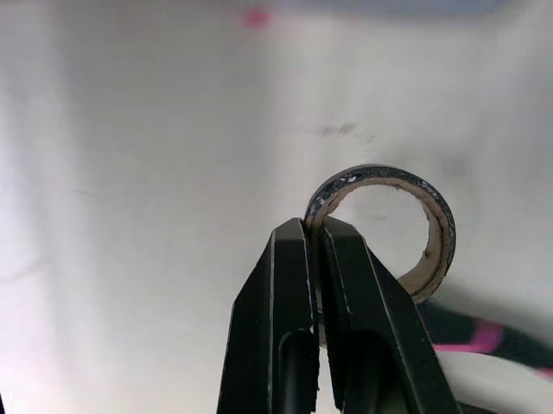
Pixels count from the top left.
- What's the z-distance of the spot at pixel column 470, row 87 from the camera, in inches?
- 4.3 inches
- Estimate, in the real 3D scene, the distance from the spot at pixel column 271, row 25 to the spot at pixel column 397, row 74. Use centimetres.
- 4.3 centimetres
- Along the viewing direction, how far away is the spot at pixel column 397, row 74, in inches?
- 4.3 inches
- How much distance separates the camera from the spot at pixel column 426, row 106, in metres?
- 0.111 metres
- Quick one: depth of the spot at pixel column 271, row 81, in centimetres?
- 11.3 centimetres
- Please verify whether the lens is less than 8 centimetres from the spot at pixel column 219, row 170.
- No
